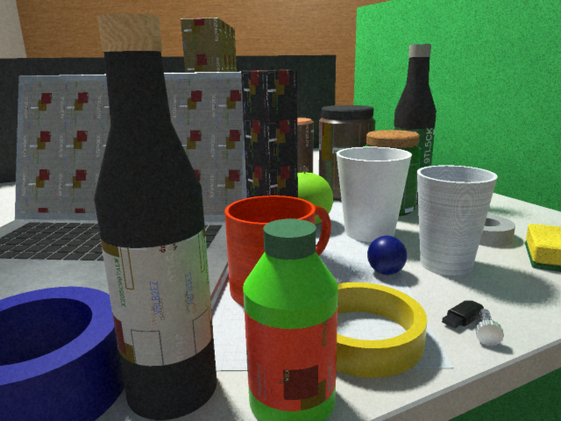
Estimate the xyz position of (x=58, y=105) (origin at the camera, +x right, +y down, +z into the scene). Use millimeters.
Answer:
(-306, -144, 599)

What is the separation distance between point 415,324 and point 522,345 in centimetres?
8.9

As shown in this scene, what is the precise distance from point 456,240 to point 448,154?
528 millimetres

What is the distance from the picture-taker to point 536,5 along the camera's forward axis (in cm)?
69.3

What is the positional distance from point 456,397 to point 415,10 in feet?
2.788

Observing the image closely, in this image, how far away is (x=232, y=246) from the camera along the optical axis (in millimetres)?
383

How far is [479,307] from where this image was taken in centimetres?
36.7

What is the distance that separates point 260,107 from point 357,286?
216mm

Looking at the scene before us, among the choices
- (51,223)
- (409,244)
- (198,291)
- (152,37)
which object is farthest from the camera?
(51,223)

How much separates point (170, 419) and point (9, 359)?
135mm

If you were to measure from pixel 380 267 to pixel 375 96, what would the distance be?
74.9 centimetres

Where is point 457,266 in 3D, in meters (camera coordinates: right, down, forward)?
(0.178, 0.056, 0.438)

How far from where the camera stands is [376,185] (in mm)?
497

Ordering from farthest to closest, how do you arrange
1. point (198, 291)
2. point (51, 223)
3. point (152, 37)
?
1. point (51, 223)
2. point (198, 291)
3. point (152, 37)

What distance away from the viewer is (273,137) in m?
0.469

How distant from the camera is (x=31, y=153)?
0.600m

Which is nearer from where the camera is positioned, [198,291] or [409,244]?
[198,291]

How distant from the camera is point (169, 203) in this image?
0.754 feet

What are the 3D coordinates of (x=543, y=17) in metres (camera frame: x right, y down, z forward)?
(0.414, -0.304, 0.685)

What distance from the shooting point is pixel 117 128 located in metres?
0.228

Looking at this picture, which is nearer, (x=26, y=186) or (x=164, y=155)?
(x=164, y=155)

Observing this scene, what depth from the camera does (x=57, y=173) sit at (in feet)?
1.956

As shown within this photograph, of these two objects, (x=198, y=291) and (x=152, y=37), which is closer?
(x=152, y=37)
